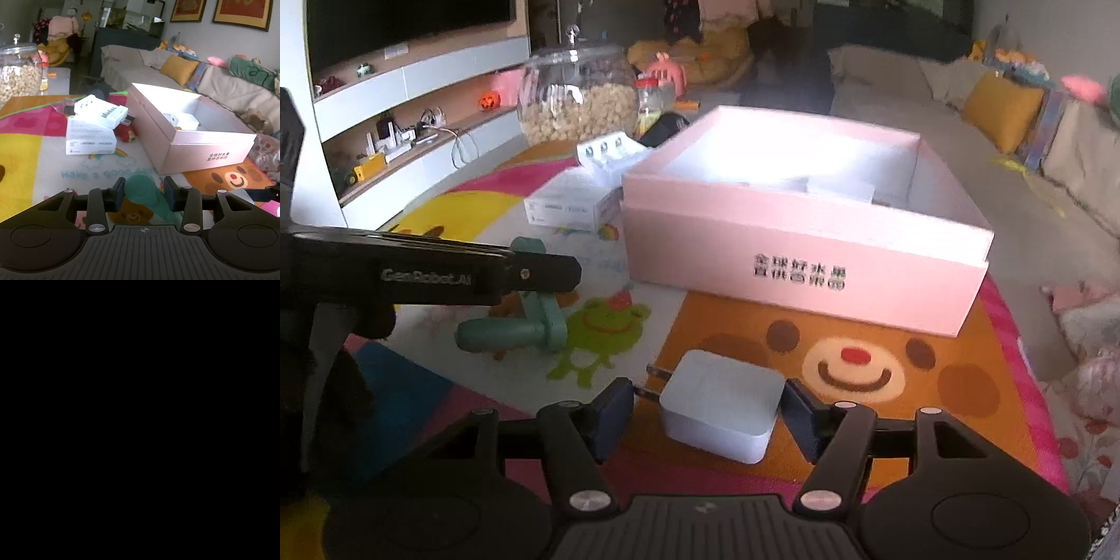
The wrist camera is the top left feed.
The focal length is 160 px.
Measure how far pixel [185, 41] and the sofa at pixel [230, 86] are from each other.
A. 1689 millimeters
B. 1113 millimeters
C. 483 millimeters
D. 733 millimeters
B
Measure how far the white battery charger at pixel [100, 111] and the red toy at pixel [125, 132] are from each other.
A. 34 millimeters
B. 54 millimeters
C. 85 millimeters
B
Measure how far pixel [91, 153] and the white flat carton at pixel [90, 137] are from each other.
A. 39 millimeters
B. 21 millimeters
B
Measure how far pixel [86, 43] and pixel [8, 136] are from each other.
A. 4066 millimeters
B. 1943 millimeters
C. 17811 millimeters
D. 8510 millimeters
A
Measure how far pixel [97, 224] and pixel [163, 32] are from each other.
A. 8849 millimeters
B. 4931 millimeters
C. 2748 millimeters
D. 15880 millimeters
C
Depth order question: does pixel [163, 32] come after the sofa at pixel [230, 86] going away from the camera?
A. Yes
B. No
A
